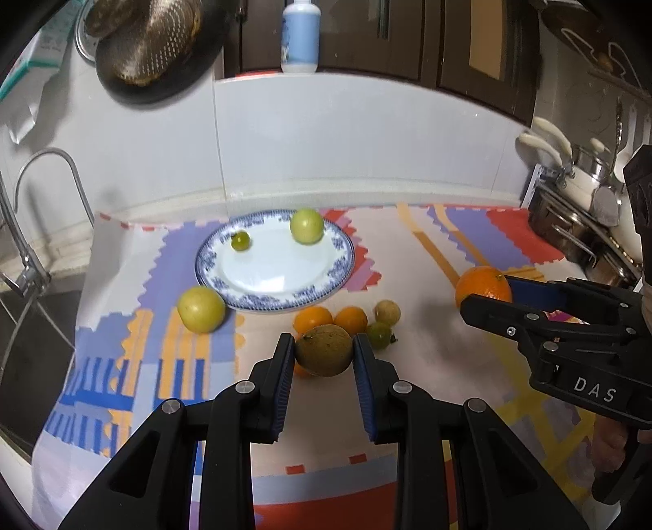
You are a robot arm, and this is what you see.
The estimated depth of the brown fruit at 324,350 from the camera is 11 cm.
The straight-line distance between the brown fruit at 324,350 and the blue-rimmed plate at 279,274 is 21 cm.
